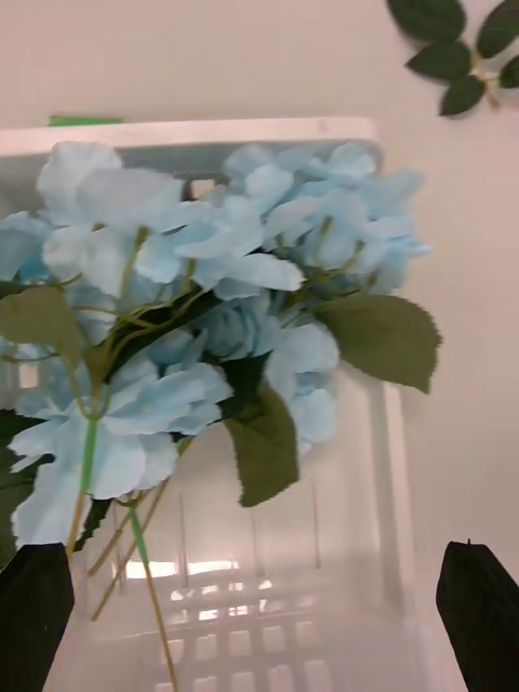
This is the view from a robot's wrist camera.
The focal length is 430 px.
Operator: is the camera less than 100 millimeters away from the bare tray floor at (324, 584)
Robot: no
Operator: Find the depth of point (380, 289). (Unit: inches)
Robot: Roughly 11.5 inches from the viewpoint.
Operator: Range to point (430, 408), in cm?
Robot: 37.1 centimeters or so.
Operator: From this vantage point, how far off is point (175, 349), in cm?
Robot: 23.3 centimeters from the camera.
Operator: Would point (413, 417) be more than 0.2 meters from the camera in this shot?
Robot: yes
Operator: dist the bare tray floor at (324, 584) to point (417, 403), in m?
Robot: They're about 0.170 meters apart.
